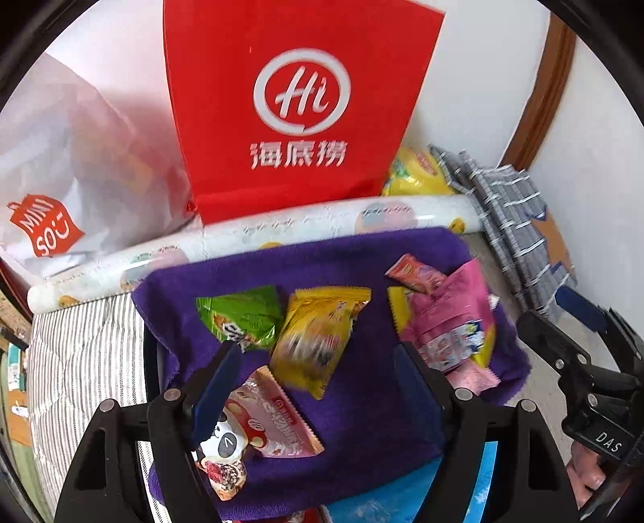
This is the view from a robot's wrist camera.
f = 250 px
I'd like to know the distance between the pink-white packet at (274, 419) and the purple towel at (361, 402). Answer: 7.5 centimetres
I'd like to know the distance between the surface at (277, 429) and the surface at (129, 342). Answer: 16.7 centimetres
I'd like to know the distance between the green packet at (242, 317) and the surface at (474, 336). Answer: 17.5 centimetres
